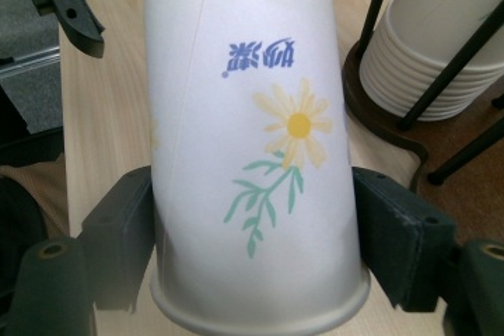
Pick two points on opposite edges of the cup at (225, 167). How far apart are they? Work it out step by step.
Physical span ≈ 4.5 cm
Edges: (151, 169), (348, 164)
Span in pixels = √((348 − 151)² + (169 − 164)²) = 197 px
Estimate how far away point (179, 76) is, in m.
0.063
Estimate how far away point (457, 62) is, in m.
0.138
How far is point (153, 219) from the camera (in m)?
0.080
